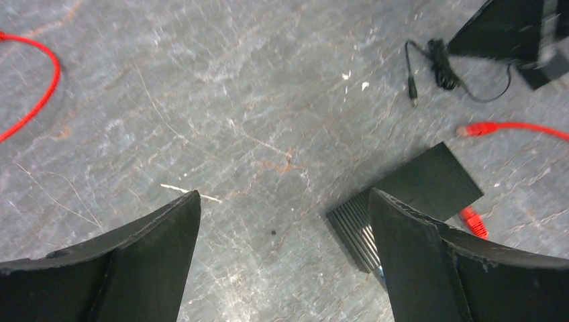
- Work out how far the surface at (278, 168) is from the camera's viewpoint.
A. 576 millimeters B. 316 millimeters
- B
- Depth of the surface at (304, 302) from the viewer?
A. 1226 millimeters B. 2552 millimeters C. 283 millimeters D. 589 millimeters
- C
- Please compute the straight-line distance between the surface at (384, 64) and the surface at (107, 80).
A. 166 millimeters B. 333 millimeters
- B
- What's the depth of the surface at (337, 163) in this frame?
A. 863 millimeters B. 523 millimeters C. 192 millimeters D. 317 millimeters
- D
